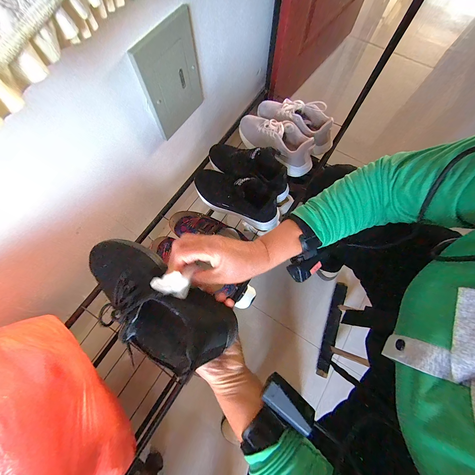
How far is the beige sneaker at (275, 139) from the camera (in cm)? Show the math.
Edge pixels: (241, 119), (312, 166)
Real size across the view ≈ 24.0 cm
Size in the image = √((312 − 241)² + (166 − 119)²) = 85 px
Focal length ≈ 220 px
Depth = focal length × real size ÷ size in the image = 220 × 24.0 ÷ 85 = 62.1 cm
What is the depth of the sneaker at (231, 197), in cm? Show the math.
Edge pixels: (194, 177), (279, 218)
Real size across the view ≈ 24.0 cm
Size in the image = √((279 − 194)² + (218 − 177)²) = 94 px
Depth = focal length × real size ÷ size in the image = 220 × 24.0 ÷ 94 = 56.2 cm
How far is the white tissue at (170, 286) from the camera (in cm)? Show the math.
Edge pixels: (151, 280), (189, 290)
Real size across the view ≈ 5.0 cm
Size in the image = √((189 − 151)² + (290 − 280)²) = 39 px
Depth = focal length × real size ÷ size in the image = 220 × 5.0 ÷ 39 = 28.2 cm
